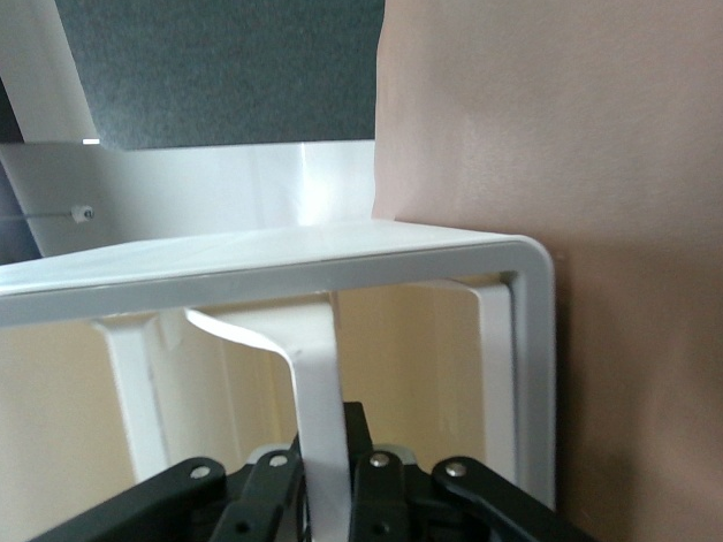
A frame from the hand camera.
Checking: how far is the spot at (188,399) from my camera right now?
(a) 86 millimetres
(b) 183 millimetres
b
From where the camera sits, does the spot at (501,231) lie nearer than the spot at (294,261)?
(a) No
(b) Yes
a
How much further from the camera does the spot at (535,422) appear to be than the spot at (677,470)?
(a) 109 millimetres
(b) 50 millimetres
b
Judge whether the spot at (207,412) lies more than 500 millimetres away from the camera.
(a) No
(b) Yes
a
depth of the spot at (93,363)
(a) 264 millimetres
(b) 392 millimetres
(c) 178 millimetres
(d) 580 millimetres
c
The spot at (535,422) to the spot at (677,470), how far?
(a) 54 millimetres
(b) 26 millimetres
a
